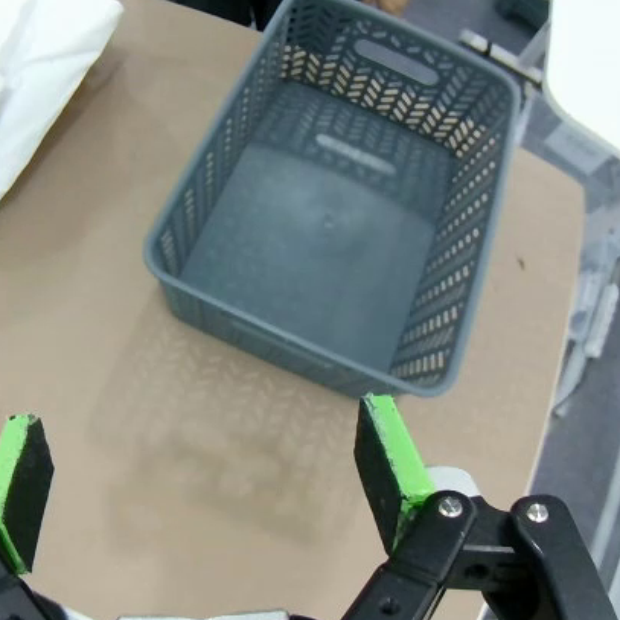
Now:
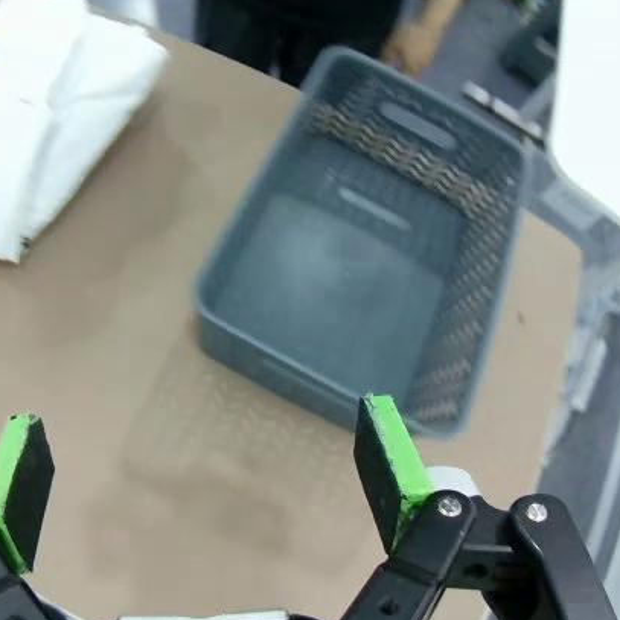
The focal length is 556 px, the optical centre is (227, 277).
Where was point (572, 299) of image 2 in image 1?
[575, 241]
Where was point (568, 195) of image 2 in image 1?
[575, 139]
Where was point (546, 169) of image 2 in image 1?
[548, 114]
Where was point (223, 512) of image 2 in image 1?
[204, 485]
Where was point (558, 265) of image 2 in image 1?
[558, 205]
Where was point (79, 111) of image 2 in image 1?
[31, 75]
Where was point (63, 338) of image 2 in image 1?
[30, 311]
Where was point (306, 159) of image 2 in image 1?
[279, 106]
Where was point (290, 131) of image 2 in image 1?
[249, 75]
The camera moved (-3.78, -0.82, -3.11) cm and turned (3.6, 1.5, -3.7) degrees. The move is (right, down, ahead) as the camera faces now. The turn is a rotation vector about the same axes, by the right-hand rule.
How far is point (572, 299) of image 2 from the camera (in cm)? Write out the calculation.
In image 1: (575, 241)
Lens distortion: too large to triangulate
Estimated depth ~ 57.2 cm
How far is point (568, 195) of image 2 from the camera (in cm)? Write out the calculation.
In image 1: (575, 139)
Lens distortion: too large to triangulate
Estimated depth ~ 166.1 cm
